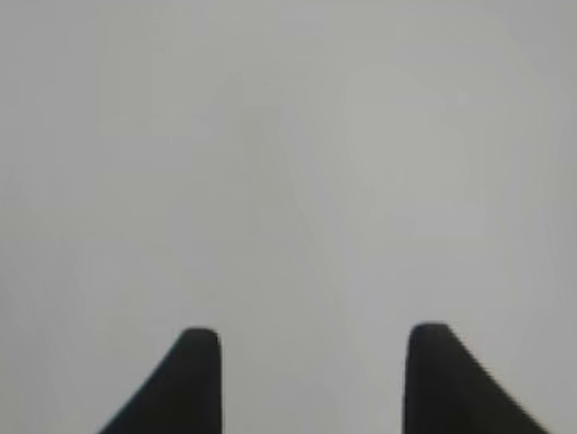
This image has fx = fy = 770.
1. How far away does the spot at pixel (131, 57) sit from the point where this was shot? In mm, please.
It's 548 mm away.
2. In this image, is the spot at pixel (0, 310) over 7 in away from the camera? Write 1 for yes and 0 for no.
1
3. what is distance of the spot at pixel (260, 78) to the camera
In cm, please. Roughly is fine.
Looks like 52 cm.
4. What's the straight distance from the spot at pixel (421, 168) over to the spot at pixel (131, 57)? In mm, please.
Roughly 230 mm in a straight line.
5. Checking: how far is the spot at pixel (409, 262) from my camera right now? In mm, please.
That's 410 mm.
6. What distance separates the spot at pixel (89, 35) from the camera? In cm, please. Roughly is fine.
57 cm, roughly.
